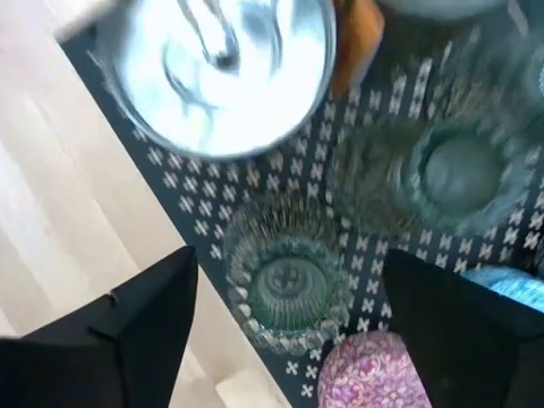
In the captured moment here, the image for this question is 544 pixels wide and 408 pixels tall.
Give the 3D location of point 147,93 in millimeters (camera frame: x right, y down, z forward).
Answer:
(-41, -36, 118)

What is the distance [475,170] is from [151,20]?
0.116 metres

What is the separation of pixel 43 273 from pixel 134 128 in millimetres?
232

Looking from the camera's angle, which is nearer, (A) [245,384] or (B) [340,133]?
(B) [340,133]

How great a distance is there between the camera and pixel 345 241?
0.210 meters

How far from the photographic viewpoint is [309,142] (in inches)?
8.15

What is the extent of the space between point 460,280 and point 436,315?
10mm

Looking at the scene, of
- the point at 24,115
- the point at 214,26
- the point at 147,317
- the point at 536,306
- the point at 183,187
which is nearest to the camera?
the point at 147,317

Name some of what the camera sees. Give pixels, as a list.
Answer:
- ribbed green glass holder (290,278)

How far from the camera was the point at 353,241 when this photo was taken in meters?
0.210

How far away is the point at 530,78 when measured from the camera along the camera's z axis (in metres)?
0.147

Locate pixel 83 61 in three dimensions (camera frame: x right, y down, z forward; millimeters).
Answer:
(-108, -81, 204)

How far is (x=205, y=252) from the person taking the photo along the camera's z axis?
0.690ft

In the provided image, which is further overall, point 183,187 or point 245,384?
point 245,384

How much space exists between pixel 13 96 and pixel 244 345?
32.5cm

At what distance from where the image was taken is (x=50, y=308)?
35.2 cm

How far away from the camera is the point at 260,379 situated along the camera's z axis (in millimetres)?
354

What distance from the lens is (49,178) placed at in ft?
1.132
